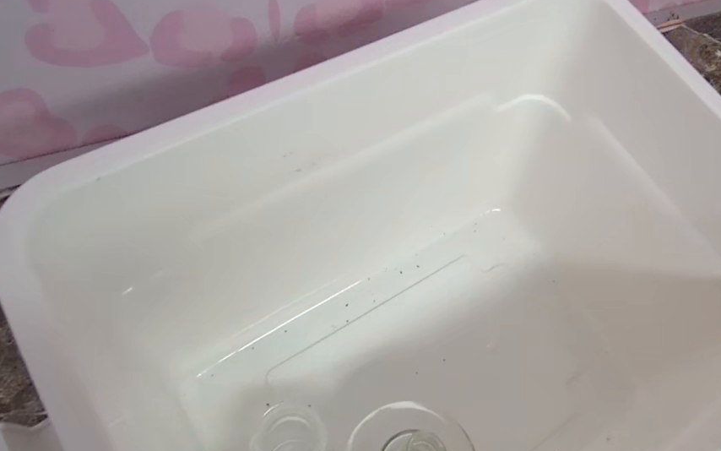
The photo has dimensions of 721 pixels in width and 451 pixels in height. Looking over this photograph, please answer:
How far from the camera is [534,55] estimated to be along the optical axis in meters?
0.353

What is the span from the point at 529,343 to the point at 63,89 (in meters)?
0.372

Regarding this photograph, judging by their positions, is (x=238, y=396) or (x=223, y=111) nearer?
(x=223, y=111)

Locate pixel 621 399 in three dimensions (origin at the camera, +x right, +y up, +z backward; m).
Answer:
(0.185, -0.115, -0.372)

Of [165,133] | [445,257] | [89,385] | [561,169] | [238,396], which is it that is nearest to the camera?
[89,385]

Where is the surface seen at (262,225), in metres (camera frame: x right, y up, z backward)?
(-0.051, -0.003, -0.322)

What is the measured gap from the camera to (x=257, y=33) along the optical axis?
0.471 meters

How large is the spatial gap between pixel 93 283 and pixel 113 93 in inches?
9.00

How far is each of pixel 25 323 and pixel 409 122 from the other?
20.5cm

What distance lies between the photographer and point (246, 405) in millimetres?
359

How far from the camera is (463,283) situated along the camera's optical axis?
41.4 cm

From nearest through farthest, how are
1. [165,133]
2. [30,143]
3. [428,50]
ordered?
[165,133], [428,50], [30,143]

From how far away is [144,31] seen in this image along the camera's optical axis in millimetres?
438

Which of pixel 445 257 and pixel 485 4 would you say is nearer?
pixel 485 4

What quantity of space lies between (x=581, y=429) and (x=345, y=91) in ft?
0.839

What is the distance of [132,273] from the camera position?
0.947 feet

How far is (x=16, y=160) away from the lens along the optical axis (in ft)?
1.552

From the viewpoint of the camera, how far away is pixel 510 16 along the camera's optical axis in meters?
0.318

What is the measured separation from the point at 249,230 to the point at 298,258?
4.8cm

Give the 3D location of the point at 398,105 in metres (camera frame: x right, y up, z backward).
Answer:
(0.022, 0.058, -0.315)

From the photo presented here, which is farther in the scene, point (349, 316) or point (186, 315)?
point (349, 316)

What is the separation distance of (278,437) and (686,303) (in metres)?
0.269

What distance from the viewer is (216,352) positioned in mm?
369
